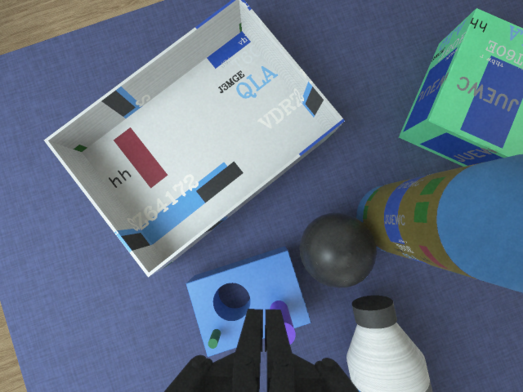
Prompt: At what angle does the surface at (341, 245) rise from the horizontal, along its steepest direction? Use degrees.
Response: about 17 deg

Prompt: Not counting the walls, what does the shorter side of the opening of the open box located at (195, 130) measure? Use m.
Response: about 0.124 m

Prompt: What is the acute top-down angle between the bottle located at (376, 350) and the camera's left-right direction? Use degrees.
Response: about 79 deg

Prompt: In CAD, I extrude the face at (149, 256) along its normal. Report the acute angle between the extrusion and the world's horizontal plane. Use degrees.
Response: about 0 deg

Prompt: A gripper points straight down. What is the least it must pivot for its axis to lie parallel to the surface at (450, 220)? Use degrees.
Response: about 0 deg

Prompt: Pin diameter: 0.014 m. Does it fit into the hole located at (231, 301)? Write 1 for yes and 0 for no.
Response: 1

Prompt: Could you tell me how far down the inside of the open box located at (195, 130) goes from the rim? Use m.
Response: about 0.037 m

